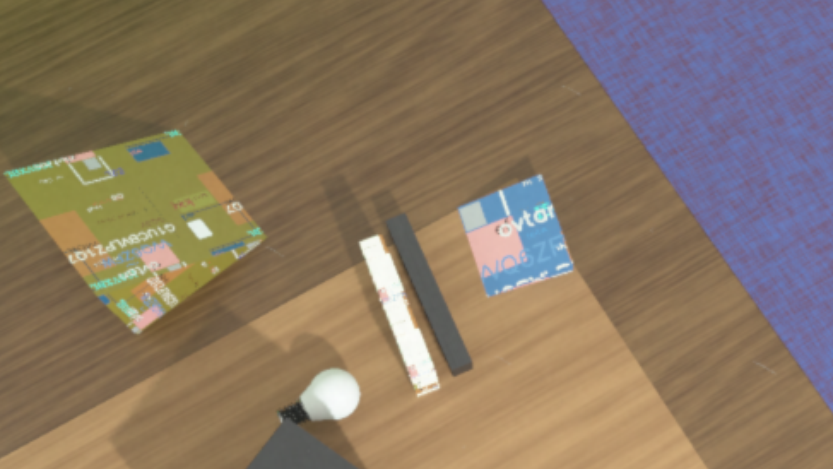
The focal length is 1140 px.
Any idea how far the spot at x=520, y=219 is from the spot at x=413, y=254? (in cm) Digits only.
8
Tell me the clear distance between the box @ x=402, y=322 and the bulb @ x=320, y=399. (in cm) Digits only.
3
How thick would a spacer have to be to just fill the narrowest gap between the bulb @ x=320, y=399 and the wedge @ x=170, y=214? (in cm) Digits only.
11
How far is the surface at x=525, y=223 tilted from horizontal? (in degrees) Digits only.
13
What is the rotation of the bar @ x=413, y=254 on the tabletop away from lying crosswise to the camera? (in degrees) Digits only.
68
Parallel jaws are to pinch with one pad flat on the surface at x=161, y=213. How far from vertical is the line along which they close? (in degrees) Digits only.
35
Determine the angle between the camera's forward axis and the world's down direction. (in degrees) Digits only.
23
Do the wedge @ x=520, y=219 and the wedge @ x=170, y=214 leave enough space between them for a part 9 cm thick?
Yes.
